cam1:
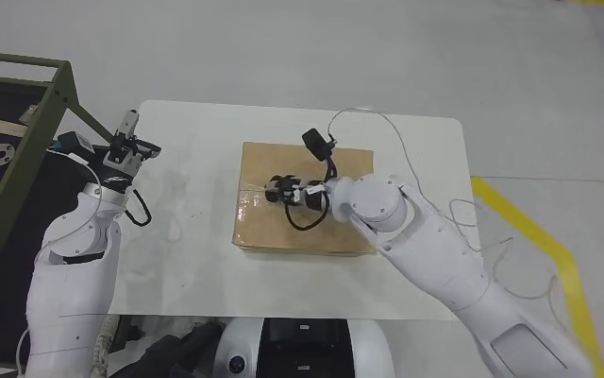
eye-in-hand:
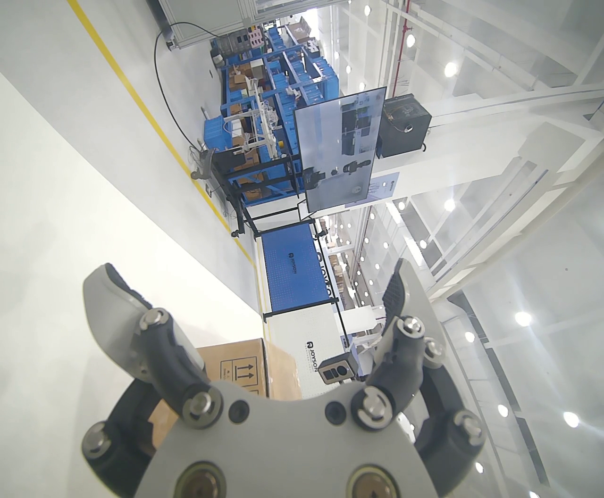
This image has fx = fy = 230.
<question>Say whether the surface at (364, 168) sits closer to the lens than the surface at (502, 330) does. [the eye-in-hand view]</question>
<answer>Yes</answer>
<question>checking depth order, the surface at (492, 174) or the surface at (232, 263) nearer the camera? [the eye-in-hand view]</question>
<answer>surface at (232, 263)</answer>
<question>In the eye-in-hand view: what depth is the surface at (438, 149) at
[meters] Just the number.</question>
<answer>3.22</answer>
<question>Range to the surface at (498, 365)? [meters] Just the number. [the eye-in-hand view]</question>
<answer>4.18</answer>
